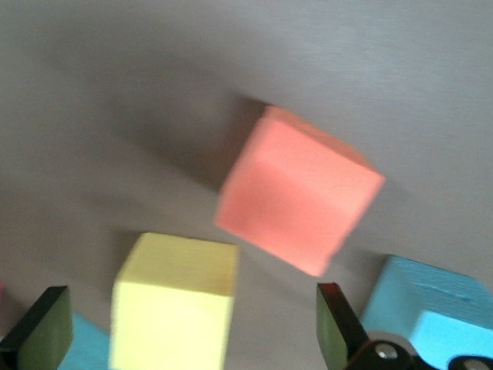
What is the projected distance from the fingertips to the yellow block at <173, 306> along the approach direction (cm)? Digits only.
5.5

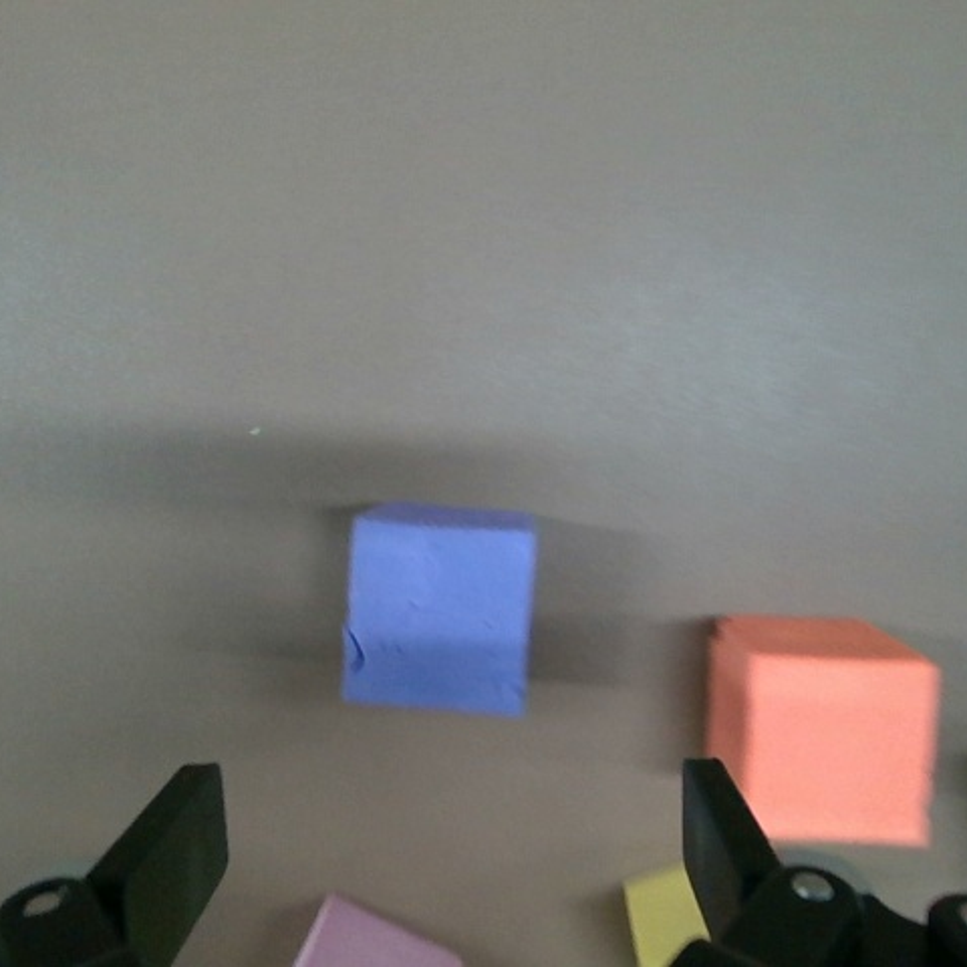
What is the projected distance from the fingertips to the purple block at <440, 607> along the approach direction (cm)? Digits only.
8.8

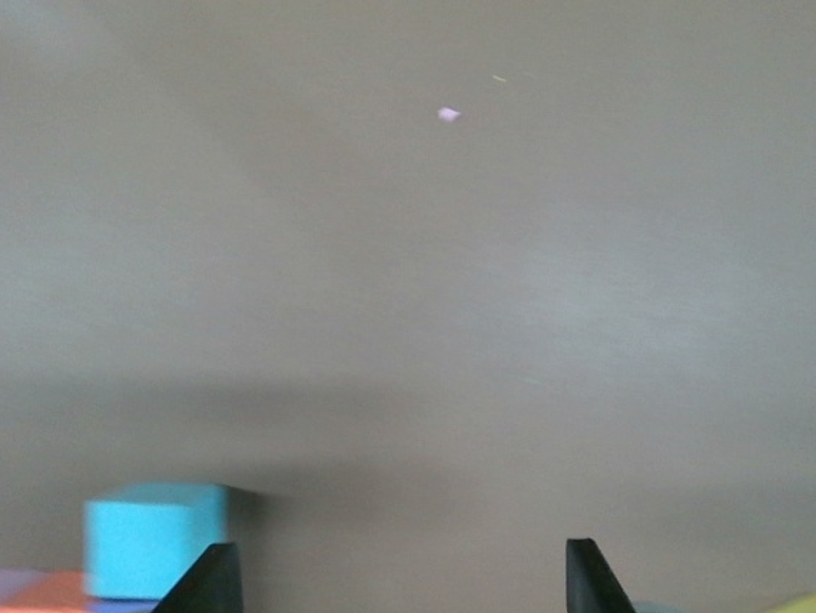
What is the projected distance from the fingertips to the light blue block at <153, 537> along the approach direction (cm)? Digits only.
16.6

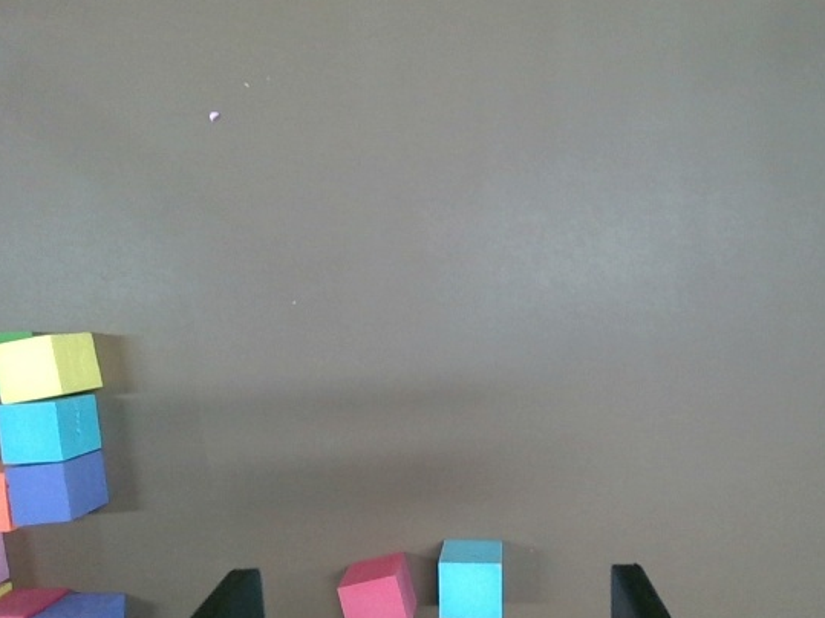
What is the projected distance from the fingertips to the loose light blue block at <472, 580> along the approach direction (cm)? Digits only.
38.7

